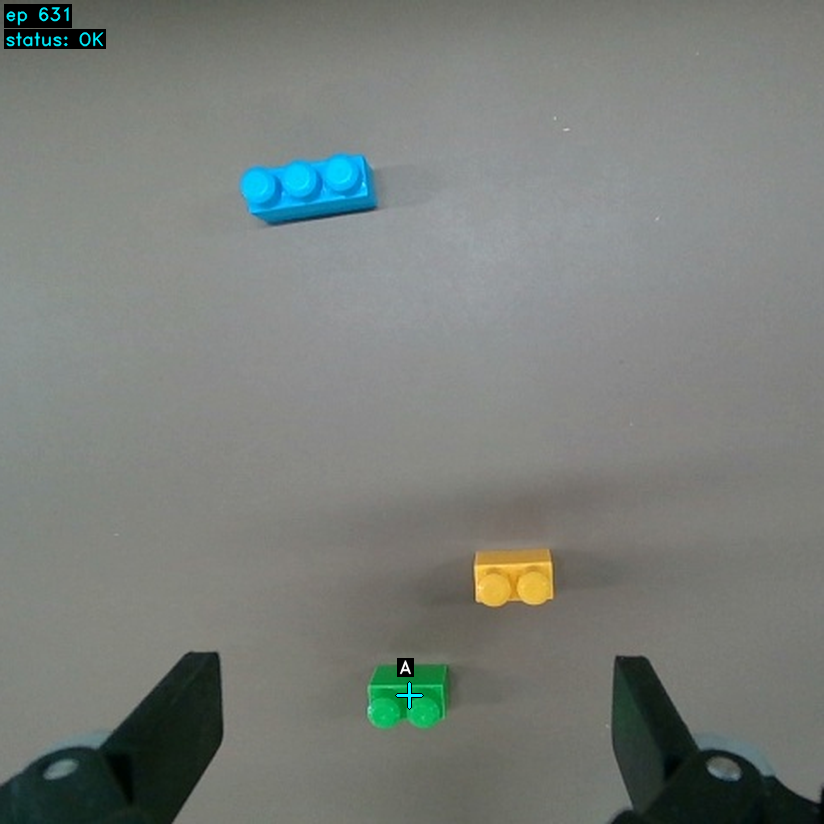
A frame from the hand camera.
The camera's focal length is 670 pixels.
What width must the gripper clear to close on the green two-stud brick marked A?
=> 0.07 meters
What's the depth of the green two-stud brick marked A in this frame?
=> 0.54 meters
